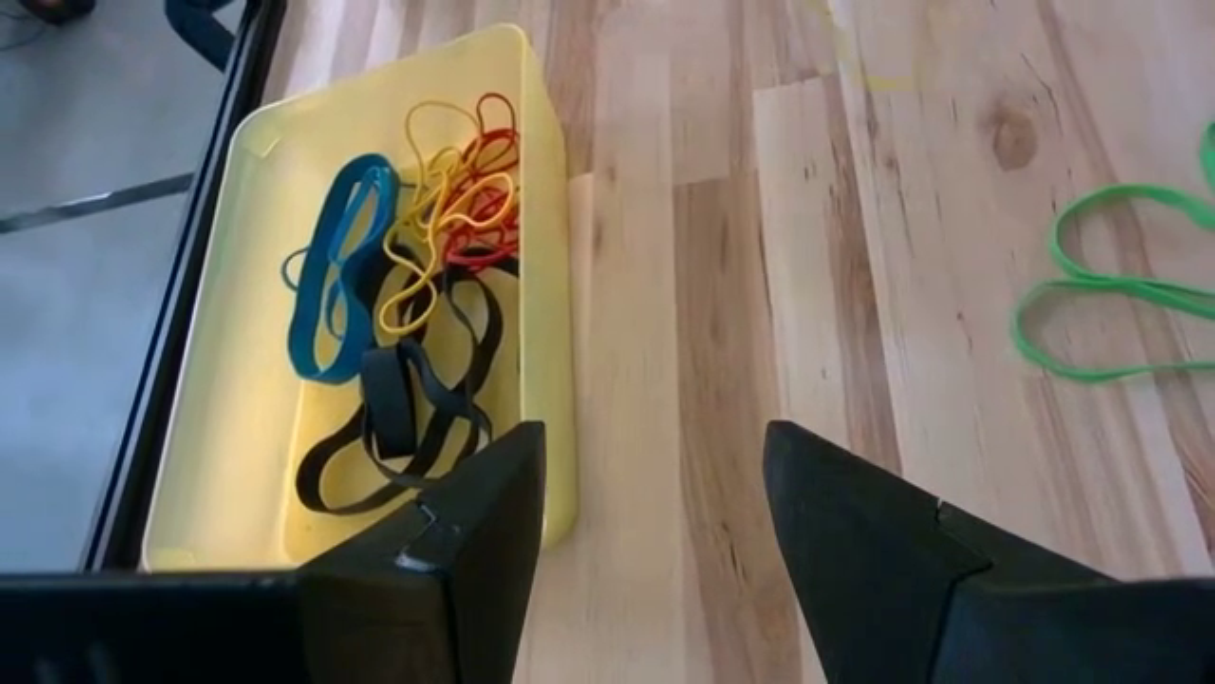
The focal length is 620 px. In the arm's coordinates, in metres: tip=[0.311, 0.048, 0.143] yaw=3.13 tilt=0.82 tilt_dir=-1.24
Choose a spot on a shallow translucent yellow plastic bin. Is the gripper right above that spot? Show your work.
Shallow translucent yellow plastic bin: pixel (230, 521)
Spot straight below the gripper: (775, 542)
Gap right in the picture ≈ -0.258 m
Gap up in the picture ≈ 0.015 m
Picture right, in the arm's axes = (cos(yaw), sin(yaw)) = (cos(3.13), sin(3.13)) = (-1.000, 0.012)
Picture up, in the arm's axes = (-sin(yaw), cos(yaw)) = (-0.012, -1.000)
Move = gap right × picture right + gap up × picture up = -0.258 × (-1.000, 0.012) + 0.015 × (-0.012, -1.000) = (0.258, -0.018) m
Goal = tip + move = (0.311, 0.048) + (0.258, -0.018) = (0.569, 0.030) m
Distance to move = √(0.258² + (-0.018)²) = 0.259 m
Lined up (within 0.02 m)? 0.259 ≥ 0.02, so no
